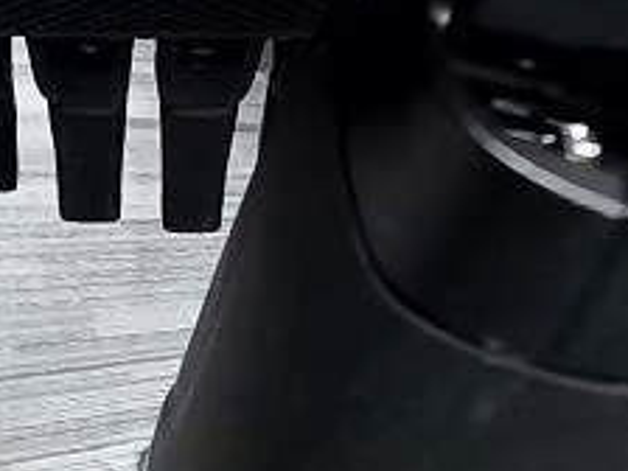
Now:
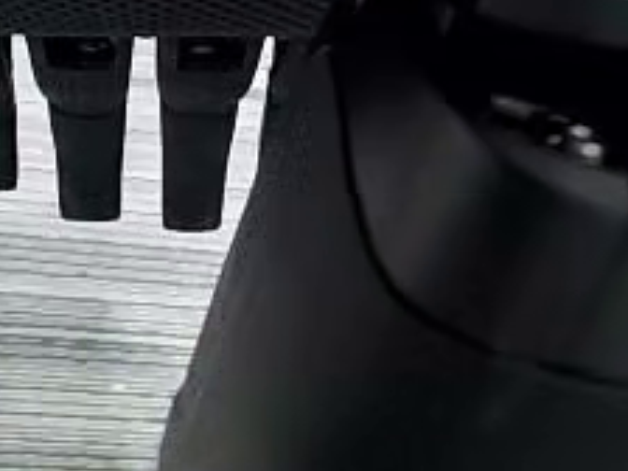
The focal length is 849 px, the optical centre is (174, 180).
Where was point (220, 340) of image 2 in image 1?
on the gripper
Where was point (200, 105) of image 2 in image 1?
on the gripper
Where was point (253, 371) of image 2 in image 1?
on the gripper
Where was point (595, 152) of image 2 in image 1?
on the gripper
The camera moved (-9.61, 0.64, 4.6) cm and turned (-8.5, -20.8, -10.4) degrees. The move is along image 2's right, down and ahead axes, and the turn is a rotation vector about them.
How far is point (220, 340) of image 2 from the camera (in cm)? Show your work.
In image 1: it moves with the camera, so can't triangulate
Estimated depth ≈ 7.7 cm
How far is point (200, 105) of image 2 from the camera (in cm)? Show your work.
In image 1: it moves with the camera, so can't triangulate
Estimated depth ≈ 12.3 cm
